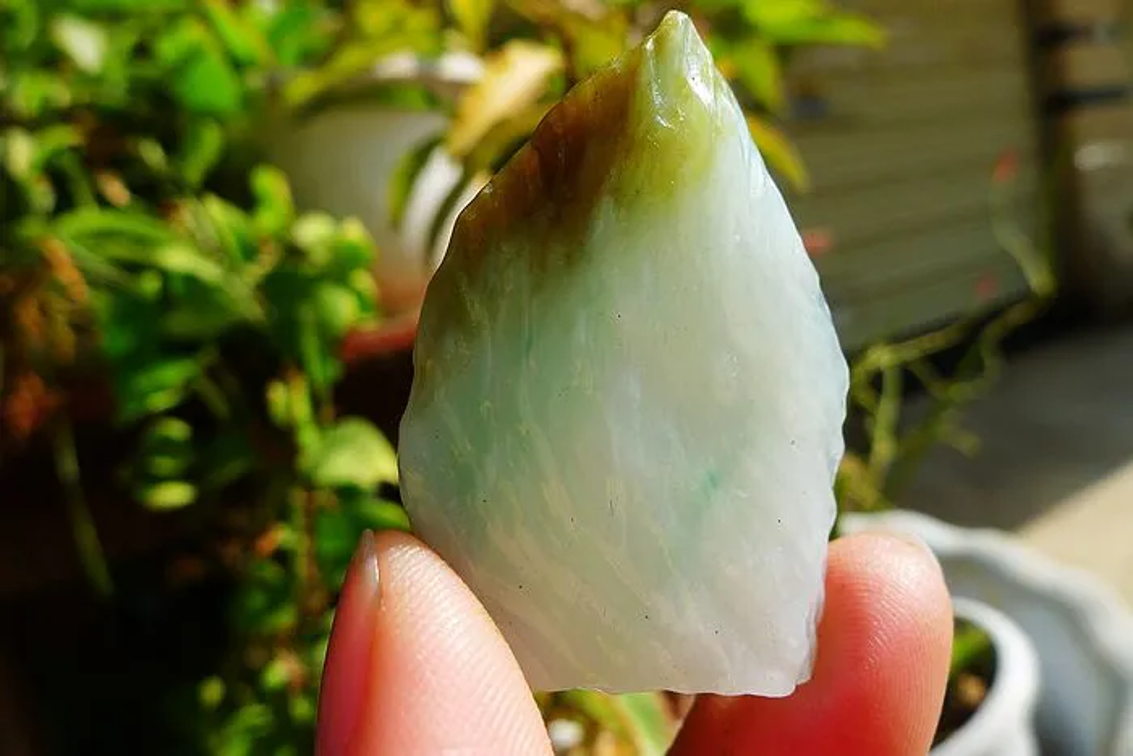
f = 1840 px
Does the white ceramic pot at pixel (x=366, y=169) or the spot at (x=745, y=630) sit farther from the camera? The white ceramic pot at pixel (x=366, y=169)
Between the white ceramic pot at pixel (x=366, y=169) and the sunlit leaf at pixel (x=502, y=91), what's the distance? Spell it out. Thirteen centimetres
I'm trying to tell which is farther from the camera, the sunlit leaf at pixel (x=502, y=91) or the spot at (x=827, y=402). The sunlit leaf at pixel (x=502, y=91)
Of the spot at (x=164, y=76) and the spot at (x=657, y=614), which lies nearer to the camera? The spot at (x=657, y=614)
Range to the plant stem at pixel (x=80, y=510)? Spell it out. Eighty-nine centimetres
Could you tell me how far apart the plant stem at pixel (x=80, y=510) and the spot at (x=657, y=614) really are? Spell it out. Thirty-seven centimetres
